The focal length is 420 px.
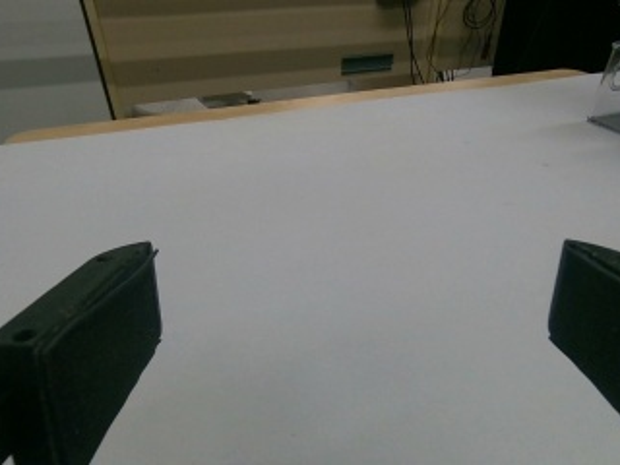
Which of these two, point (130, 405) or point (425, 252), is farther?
point (425, 252)

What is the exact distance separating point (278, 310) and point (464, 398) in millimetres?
92

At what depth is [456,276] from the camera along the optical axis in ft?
0.759

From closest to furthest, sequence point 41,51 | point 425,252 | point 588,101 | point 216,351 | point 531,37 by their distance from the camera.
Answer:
1. point 216,351
2. point 425,252
3. point 588,101
4. point 41,51
5. point 531,37

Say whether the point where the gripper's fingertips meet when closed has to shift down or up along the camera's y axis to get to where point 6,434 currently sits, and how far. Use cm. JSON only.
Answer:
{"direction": "down", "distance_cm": 2.1}

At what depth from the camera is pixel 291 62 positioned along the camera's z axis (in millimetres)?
1475

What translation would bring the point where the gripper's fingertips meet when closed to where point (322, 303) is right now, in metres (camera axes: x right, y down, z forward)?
(-0.003, 0.029, 0.101)

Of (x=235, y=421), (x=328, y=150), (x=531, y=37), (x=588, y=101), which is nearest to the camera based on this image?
(x=235, y=421)

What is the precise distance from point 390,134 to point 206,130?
17.6 centimetres

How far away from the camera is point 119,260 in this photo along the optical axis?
0.083 metres

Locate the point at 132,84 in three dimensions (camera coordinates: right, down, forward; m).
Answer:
(-0.564, -0.472, 1.331)

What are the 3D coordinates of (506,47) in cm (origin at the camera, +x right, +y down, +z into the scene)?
(67.8, -63.8, 144.2)

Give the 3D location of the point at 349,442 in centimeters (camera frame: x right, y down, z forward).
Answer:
(1.5, 7.8, 15.5)

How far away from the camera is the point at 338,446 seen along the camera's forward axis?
6.05 inches

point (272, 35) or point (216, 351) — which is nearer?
point (216, 351)

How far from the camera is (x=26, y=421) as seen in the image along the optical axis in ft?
0.191

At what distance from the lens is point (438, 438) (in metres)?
0.156

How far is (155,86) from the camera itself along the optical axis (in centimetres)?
136.1

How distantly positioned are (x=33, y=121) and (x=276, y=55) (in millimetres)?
786

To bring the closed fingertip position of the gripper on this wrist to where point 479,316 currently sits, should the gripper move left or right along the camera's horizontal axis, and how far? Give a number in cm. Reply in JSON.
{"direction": "right", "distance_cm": 7.4}

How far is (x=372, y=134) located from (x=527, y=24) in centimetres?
131.3

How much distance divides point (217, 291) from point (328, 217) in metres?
0.093

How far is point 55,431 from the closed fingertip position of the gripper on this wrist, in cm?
7.4

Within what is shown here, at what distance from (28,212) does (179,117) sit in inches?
9.18

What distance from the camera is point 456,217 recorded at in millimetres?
280

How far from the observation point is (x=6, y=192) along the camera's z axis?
306 mm

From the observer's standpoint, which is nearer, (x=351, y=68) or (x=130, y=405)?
(x=130, y=405)
